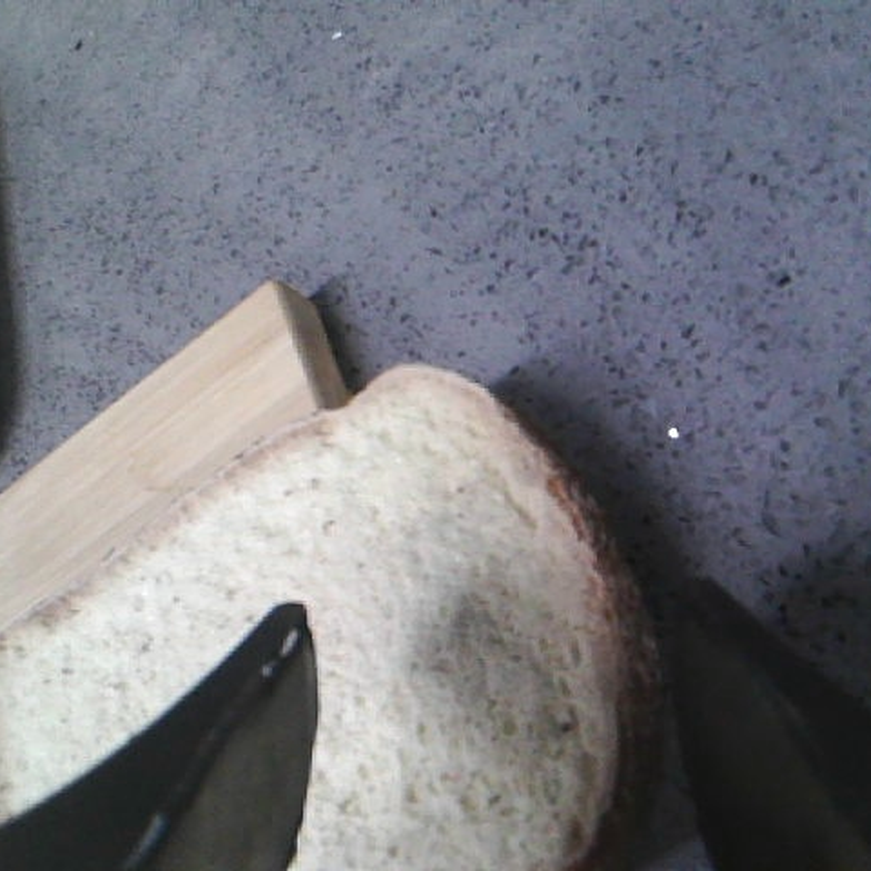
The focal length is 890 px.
Prompt: Where does the wooden cutting board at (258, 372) sit relative to the end effector, in its frame, along all three axes, in cm?
Response: 6.0cm to the left, 0.3cm up and 11.2cm forward.

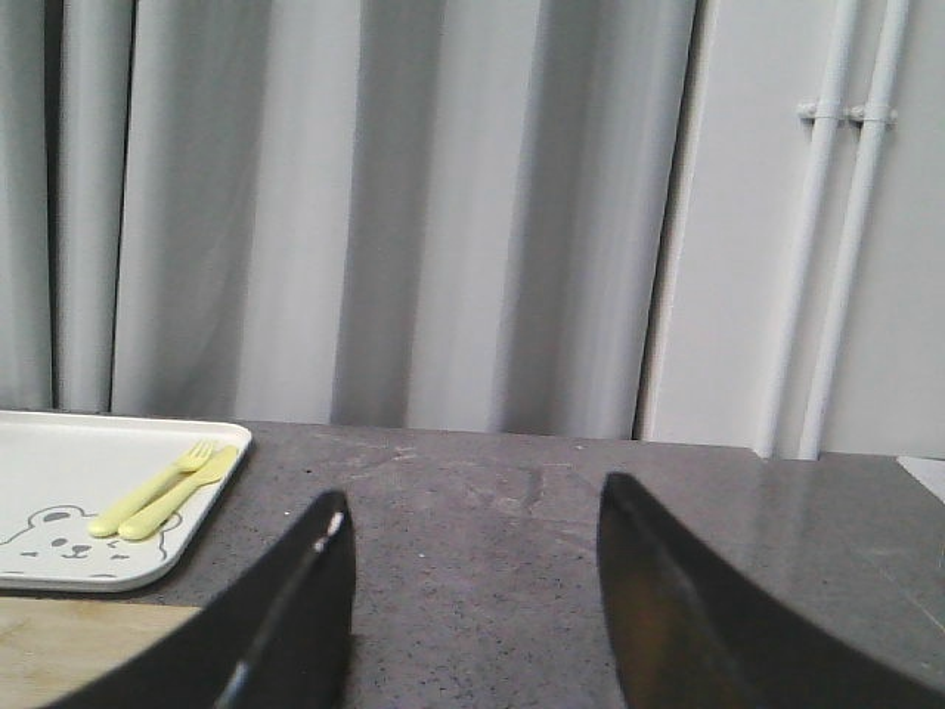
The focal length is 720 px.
Prompt: Where does the wooden cutting board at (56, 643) sit relative to the end effector, in its frame, along all three axes, in cm?
Response: 21.9cm to the left, 21.2cm down and 20.2cm forward.

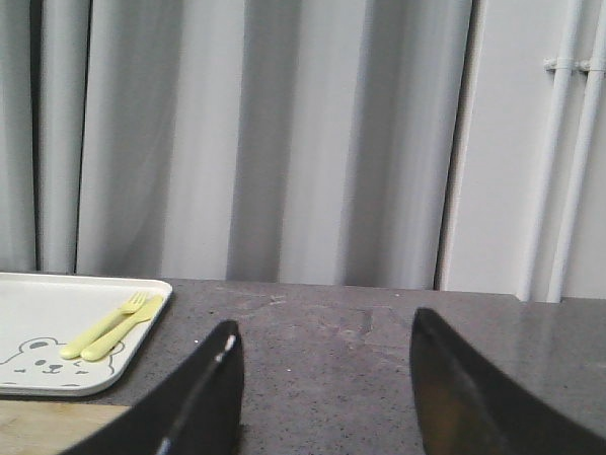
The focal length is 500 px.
Prompt: Where does the wooden cutting board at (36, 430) sit relative to the end effector, in its frame, along all three axes, in cm?
Response: 22.1cm to the left, 21.7cm down and 20.2cm forward.

